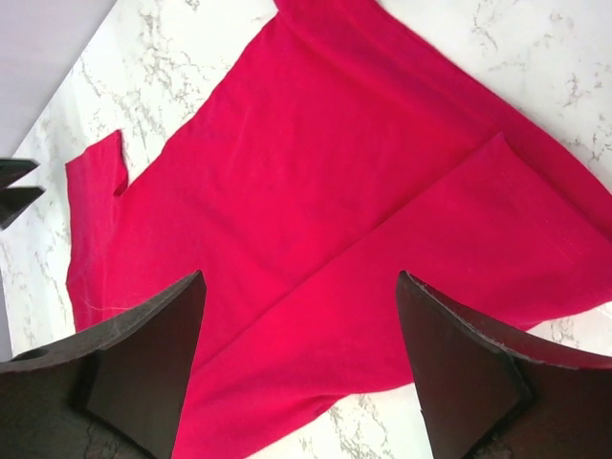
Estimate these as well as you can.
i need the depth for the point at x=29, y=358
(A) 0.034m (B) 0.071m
B
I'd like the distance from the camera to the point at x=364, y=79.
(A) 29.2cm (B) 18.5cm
A
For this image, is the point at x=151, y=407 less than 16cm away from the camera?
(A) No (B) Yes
B
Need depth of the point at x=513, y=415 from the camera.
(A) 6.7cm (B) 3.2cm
A
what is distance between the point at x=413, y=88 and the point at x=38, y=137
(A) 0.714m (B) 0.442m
A
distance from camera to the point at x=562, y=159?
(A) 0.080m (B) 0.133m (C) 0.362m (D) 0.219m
D
